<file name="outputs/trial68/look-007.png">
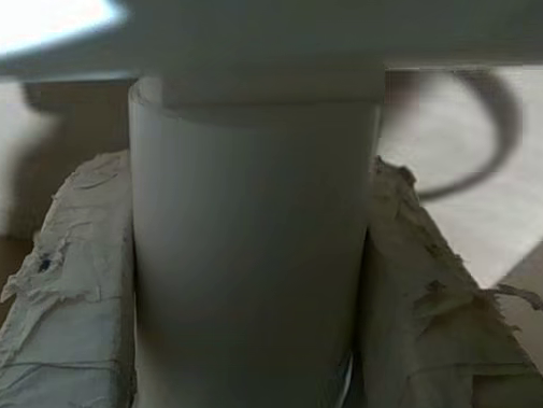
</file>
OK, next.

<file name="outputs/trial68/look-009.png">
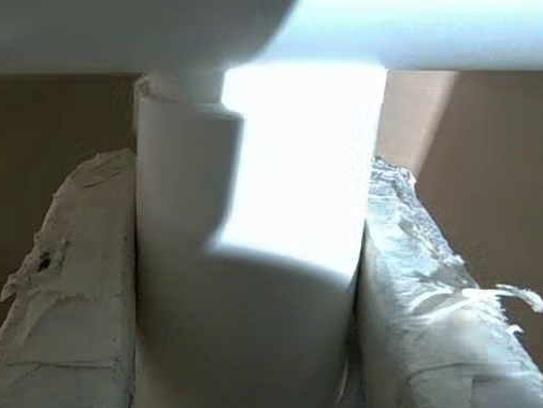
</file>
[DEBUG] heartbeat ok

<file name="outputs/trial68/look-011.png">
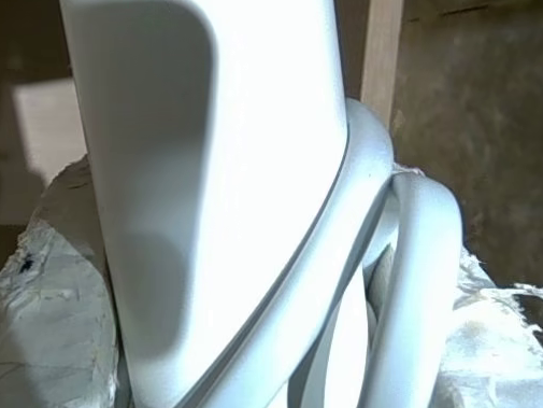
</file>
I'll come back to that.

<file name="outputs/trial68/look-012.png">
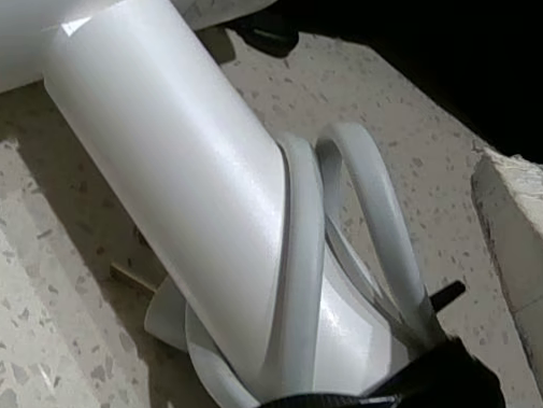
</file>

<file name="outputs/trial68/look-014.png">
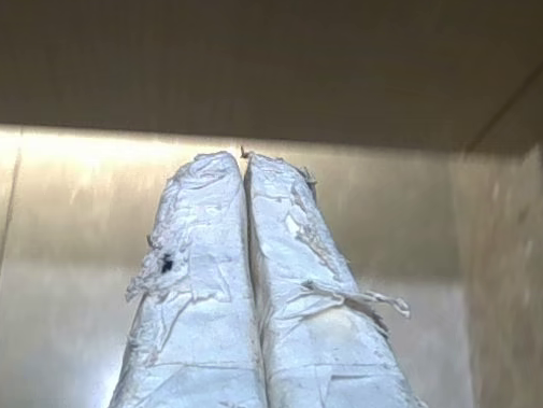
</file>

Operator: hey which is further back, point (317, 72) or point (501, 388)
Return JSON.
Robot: {"answer": "point (501, 388)"}
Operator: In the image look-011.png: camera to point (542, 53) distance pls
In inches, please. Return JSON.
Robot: {"answer_in": 15.3}
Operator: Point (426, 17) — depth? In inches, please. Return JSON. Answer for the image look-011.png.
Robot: {"answer_in": 18.3}
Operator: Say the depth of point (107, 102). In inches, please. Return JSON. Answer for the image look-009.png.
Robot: {"answer_in": 10.1}
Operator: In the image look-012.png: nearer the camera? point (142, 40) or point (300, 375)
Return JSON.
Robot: {"answer": "point (300, 375)"}
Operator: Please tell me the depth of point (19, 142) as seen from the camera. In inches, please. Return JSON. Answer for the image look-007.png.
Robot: {"answer_in": 8.2}
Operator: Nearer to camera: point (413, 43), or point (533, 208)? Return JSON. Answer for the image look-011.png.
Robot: {"answer": "point (533, 208)"}
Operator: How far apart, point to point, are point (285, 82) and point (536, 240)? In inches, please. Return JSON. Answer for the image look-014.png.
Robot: {"answer_in": 13.0}
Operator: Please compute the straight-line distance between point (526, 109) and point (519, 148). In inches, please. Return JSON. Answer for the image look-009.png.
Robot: {"answer_in": 0.6}
